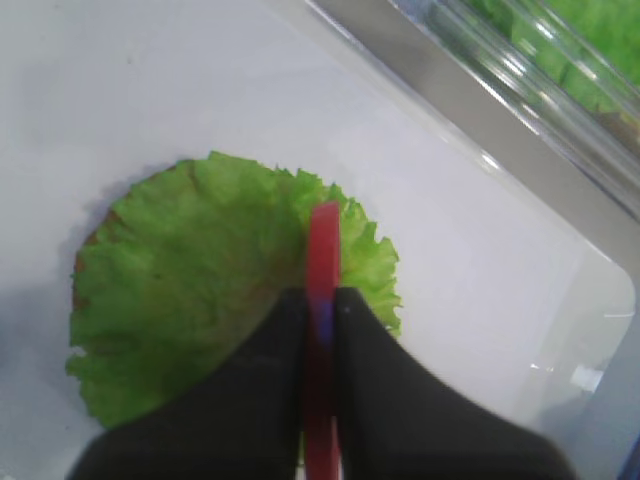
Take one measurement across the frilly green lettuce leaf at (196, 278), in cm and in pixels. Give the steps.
True size ≈ 10.9 cm
Opposite edges: (70, 318), (375, 222)
Size in the image = √((375 − 70)² + (318 − 222)²) = 320 px
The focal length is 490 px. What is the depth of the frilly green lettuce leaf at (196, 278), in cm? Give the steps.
Depth = focal length × true size ÷ size in the image = 490 × 10.9 ÷ 320 = 16.7 cm
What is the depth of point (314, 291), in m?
0.115
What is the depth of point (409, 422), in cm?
6.2
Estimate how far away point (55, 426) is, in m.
0.173
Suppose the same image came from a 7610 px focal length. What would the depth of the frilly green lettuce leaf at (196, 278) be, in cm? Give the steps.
Depth = focal length × true size ÷ size in the image = 7610 × 10.9 ÷ 320 = 259.2 cm
